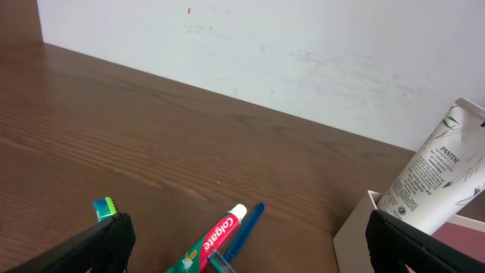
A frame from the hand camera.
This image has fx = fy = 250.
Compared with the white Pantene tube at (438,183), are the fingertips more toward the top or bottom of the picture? Bottom.
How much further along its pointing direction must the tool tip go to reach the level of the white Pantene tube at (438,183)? Roughly 9.5 cm.
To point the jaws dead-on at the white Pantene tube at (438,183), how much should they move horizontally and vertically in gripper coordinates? Right by 16.2 cm, down by 5.1 cm.
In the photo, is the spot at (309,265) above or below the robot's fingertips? Below.
